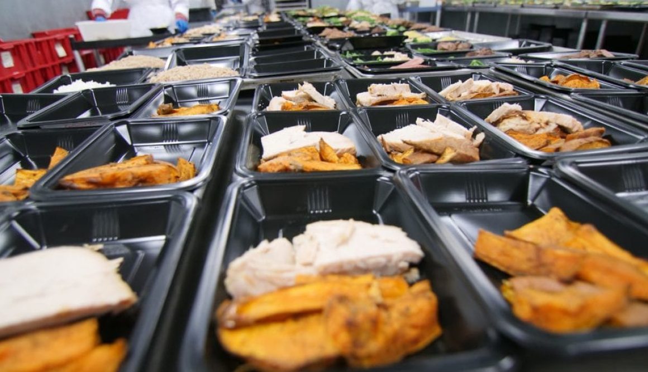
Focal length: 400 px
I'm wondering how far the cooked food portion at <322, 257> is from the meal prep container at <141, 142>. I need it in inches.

They're about 9.2 in apart.

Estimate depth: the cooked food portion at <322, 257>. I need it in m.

It's about 0.213 m away.

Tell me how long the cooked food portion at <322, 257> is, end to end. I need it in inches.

Maybe 4.0 in.

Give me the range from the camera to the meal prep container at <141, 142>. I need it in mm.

The depth is 360 mm.

